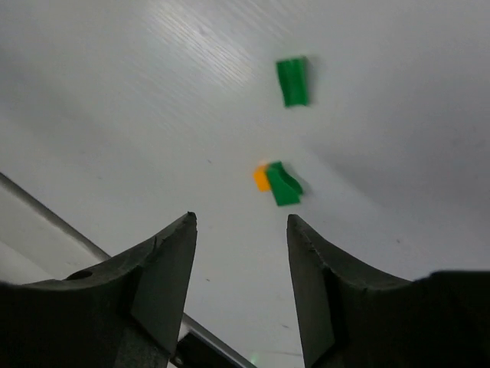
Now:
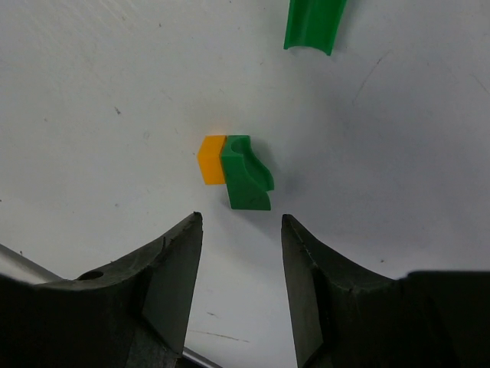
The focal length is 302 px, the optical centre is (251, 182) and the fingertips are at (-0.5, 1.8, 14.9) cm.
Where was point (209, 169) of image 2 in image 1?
[260, 182]
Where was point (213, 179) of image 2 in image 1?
[263, 187]
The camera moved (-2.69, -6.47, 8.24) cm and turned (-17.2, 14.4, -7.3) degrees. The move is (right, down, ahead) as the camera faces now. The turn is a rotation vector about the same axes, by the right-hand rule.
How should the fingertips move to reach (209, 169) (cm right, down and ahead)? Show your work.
In image 1: (260, 182)
Lens distortion: small
Without the rotation = (260, 182) rotated by (17.2, -14.4, 7.3) degrees = (187, 83)
Disparity in y = 83 - 169 = -86 px
Pixels from centre = 83 - 182 = -99 px
Depth = (focal length * move down - pixels from centre * move ahead) / disparity = (302 * (-6.47) - (-99) * 8.24) / (-86) = (-1953.94 - (-815.76)) / (-86) = -1138.18 / (-86) = 13.2 cm
Right of the camera = (x - centre x) * depth / focal length = (209 - 251) * 13.2 / 302 = -1.8 cm
Down from the camera = (y - centre y) * depth / focal length = (169 - 182) * 13.2 / 302 = -0.6 cm
Offset = (right, down, depth) - fingertips = (-1.8, -0.6, 13.2) - (-0.5, 1.8, 14.9) = (-1.3, -2.4, -1.7) cm
Is that point where the fingertips would close? no
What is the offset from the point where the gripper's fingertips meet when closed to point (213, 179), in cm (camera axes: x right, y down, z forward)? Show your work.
In image 1: (263, 187)
Lens distortion: small
Without the rotation = (263, 187) rotated by (17.2, -14.4, 7.3) degrees = (190, 89)
Disparity in y = 89 - 179 = -90 px
Pixels from centre = 89 - 182 = -93 px
Depth = (focal length * move down - pixels from centre * move ahead) / disparity = (302 * (-6.47) - (-93) * 8.24) / (-90) = (-1953.94 - (-766.32)) / (-90) = -1187.62 / (-90) = 13.2 cm
Right of the camera = (x - centre x) * depth / focal length = (213 - 251) * 13.2 / 302 = -1.7 cm
Down from the camera = (y - centre y) * depth / focal length = (179 - 182) * 13.2 / 302 = -0.1 cm
Offset = (right, down, depth) - fingertips = (-1.7, -0.1, 13.2) - (-0.5, 1.8, 14.9) = (-1.2, -1.9, -1.7) cm
Is that point where the fingertips would close? no
